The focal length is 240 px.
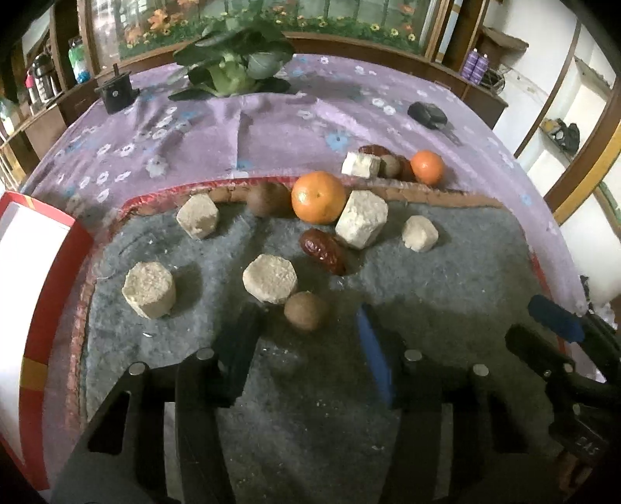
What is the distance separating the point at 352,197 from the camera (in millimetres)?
136

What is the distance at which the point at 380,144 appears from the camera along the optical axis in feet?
0.737

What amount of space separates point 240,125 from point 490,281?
276 millimetres

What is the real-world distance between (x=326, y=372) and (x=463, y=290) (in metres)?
0.114

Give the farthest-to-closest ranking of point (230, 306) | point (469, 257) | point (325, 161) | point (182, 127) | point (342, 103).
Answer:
point (342, 103) → point (182, 127) → point (325, 161) → point (469, 257) → point (230, 306)

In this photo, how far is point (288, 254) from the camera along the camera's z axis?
5.69 inches

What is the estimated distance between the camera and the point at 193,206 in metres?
0.134

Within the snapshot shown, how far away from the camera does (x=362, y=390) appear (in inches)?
4.25

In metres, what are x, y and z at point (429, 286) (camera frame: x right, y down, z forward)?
(0.081, 0.022, 0.144)

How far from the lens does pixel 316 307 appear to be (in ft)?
0.368

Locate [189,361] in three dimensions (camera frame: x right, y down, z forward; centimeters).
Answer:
(-4.1, 3.8, 7.1)

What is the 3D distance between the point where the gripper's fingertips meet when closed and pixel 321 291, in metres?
0.016

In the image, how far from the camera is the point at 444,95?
1.286 feet

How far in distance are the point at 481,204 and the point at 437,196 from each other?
55mm

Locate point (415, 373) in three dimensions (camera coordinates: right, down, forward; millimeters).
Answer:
(36, 40, 67)

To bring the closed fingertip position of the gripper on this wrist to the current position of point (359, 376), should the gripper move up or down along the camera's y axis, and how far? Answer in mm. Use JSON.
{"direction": "down", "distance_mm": 30}

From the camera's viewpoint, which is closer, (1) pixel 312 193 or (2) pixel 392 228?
(1) pixel 312 193

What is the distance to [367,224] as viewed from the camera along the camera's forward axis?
0.131m

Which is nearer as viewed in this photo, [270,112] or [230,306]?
[230,306]

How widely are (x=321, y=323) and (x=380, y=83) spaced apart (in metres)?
0.455

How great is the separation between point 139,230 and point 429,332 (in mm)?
200

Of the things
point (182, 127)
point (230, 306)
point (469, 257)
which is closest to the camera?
point (230, 306)

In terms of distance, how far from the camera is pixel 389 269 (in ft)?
0.483

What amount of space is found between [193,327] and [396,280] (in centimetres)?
12.3

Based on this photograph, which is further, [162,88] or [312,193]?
[162,88]

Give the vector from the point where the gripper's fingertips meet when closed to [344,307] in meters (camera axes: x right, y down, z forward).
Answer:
(0.021, -0.004, 0.001)

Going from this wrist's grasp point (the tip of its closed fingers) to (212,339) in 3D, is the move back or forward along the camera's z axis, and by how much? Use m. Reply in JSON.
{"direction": "back", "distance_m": 0.020}
